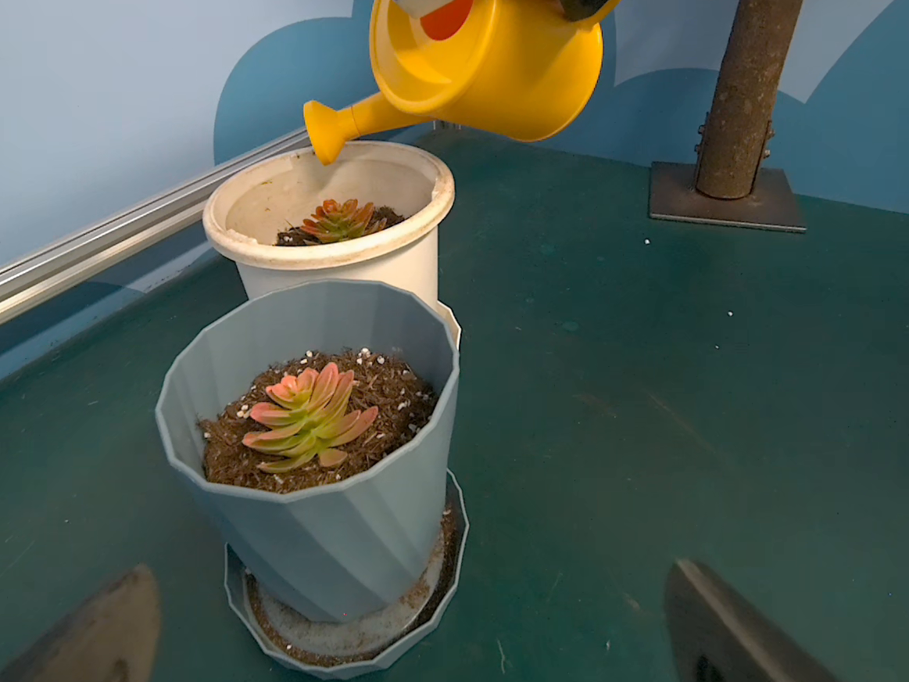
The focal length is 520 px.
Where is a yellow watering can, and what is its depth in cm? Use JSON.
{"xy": [492, 64], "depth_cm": 27.0}
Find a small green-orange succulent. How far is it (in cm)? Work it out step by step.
Pixel: (305, 416)
Edge pixels: (280, 381), (336, 465)
Apparent size = sqrt((336 - 280)**2 + (465 - 381)**2) = 101 px
True size ~ 4.6 cm
Distance = focal length * true size / apparent size = 520 * 4.6 / 101 = 23.7 cm
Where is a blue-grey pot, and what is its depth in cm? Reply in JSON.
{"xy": [336, 546], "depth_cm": 20.1}
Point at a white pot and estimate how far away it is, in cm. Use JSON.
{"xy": [268, 198], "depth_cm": 39.1}
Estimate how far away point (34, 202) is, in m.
0.439
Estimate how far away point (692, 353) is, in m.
0.405
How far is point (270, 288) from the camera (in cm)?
31.1
